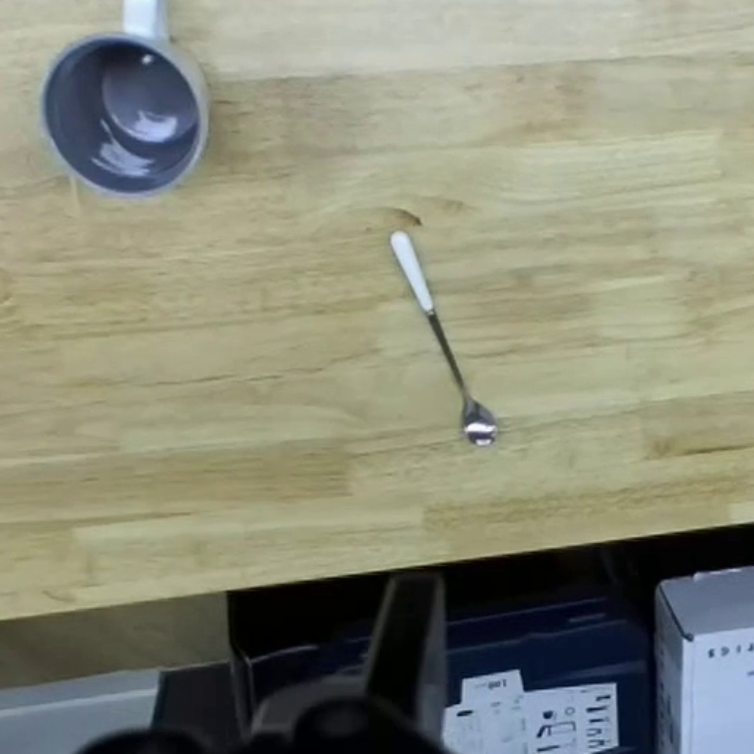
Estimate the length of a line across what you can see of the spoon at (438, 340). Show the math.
Real span: about 17.1 cm
Opposite edges: (390, 236), (487, 445)
Span in the image = sqrt((487 - 390)^2 + (445 - 236)^2) = 230 px
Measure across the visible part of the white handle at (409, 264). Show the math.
Real span: about 6.1 cm
Opposite edges: (396, 232), (430, 313)
Span in the image = sqrt((430 - 396)^2 + (313 - 232)^2) = 88 px
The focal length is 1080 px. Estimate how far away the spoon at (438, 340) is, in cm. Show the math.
Depth = focal length * real span / span in the image = 1080 * 17.1 / 230 = 80.3 cm
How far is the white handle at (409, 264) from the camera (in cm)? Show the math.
Depth = focal length * real span / span in the image = 1080 * 6.1 / 88 = 74.9 cm
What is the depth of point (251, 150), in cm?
71.2
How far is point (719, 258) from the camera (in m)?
0.807
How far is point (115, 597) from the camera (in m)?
0.837
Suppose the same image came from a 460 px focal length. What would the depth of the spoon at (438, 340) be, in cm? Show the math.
Depth = focal length * real span / span in the image = 460 * 17.1 / 230 = 34.2 cm
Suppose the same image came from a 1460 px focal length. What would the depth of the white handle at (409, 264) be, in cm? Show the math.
Depth = focal length * real span / span in the image = 1460 * 6.1 / 88 = 101.2 cm
